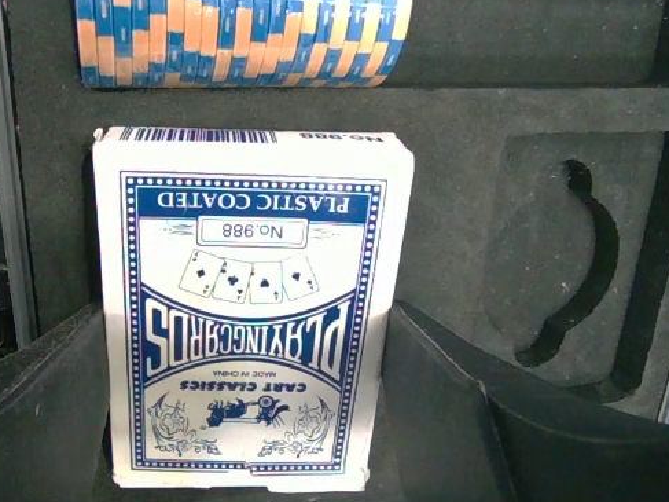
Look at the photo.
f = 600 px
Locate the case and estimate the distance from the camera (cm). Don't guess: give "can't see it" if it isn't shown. (x=456, y=172), 16.0 centimeters
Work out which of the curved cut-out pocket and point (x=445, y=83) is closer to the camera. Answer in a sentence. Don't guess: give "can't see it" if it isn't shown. Point (x=445, y=83) is in front.
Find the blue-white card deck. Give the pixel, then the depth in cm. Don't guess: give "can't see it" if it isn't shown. (x=250, y=308), 13.0 centimeters
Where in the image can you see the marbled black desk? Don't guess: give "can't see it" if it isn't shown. can't see it
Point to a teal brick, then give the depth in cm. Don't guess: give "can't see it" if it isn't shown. can't see it
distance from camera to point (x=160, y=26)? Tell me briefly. Maybe 10.9 centimeters.
